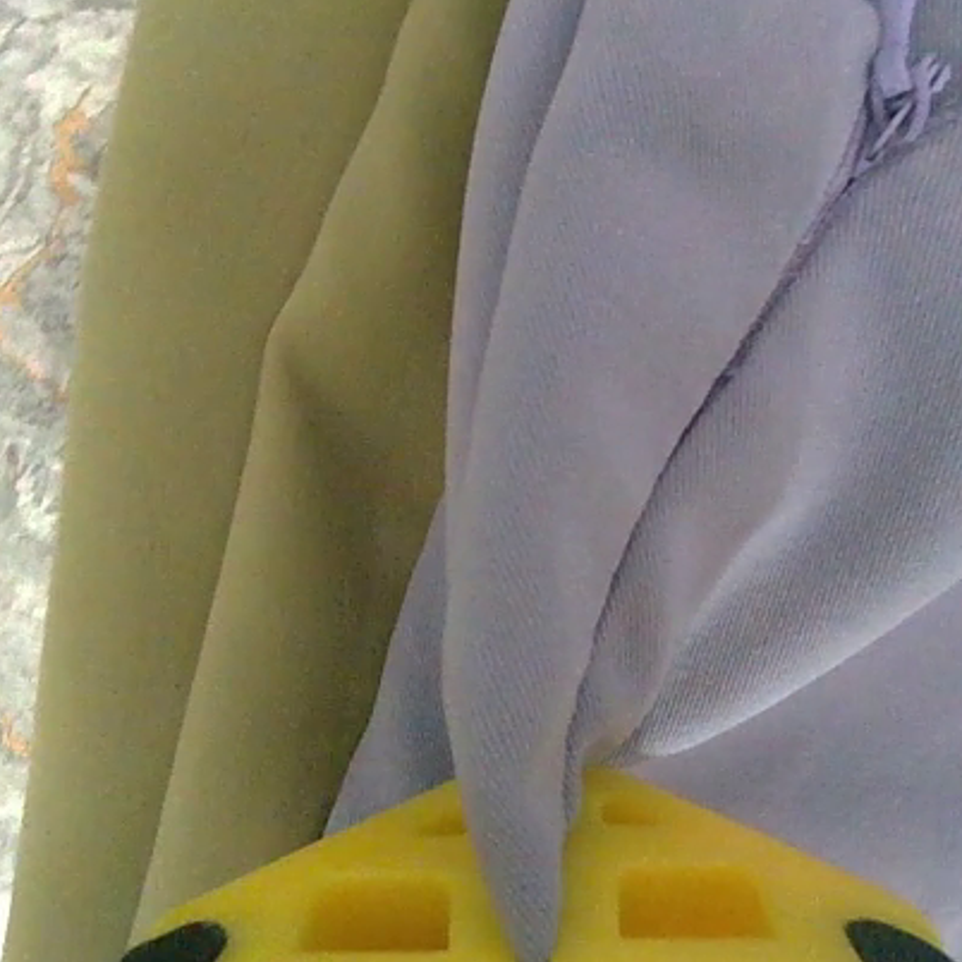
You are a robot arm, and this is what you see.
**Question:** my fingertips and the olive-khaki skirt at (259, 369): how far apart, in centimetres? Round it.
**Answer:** 6

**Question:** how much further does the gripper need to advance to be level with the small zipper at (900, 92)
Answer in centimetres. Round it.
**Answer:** 3

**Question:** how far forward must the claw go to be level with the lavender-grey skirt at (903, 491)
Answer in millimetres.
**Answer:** 14

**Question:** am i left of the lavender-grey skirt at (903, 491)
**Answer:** Yes

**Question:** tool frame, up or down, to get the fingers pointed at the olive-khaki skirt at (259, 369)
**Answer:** up

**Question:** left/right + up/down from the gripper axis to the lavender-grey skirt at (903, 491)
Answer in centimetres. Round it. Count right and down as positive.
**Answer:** [4, -3]

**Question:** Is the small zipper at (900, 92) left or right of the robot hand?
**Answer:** right

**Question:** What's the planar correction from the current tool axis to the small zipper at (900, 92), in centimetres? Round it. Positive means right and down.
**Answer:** [4, -7]

